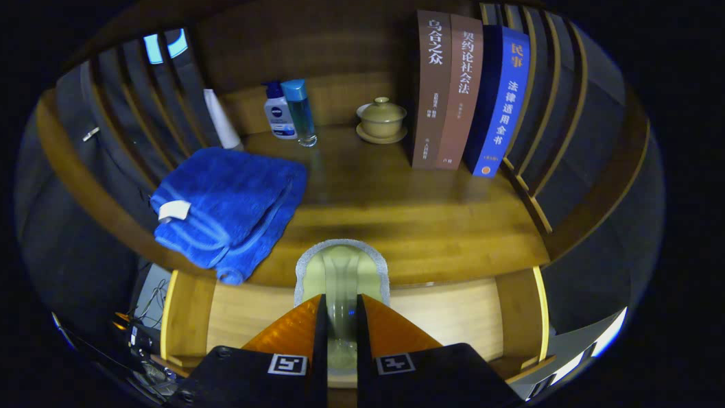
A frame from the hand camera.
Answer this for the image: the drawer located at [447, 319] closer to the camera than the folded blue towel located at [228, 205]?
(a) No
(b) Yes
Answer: a
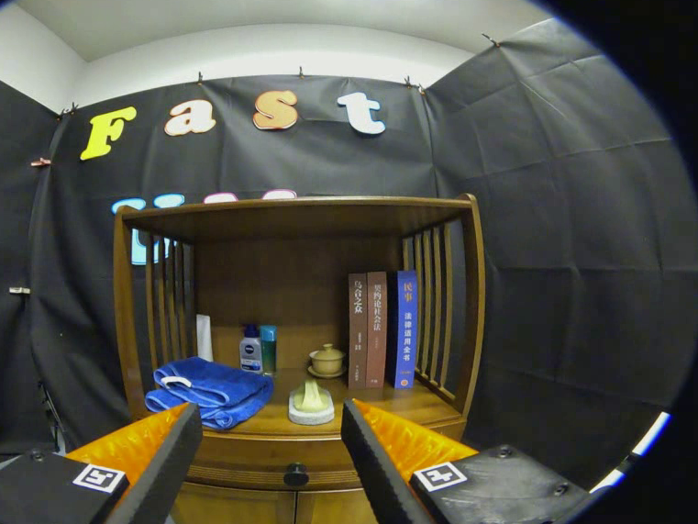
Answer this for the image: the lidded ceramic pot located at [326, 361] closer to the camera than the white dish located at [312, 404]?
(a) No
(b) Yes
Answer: a
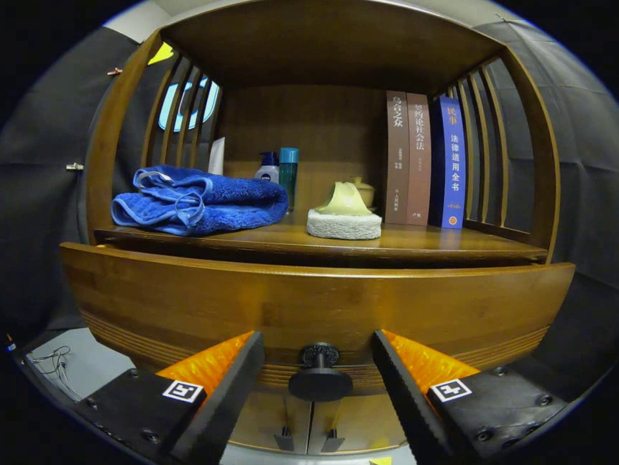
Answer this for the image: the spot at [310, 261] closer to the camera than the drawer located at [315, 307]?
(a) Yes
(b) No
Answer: b
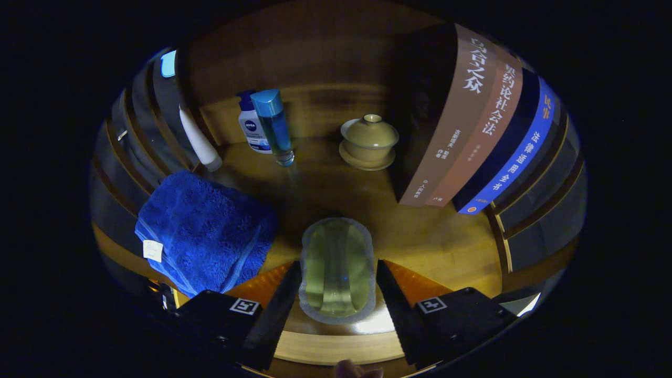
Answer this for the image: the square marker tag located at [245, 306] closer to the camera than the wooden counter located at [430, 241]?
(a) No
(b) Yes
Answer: b
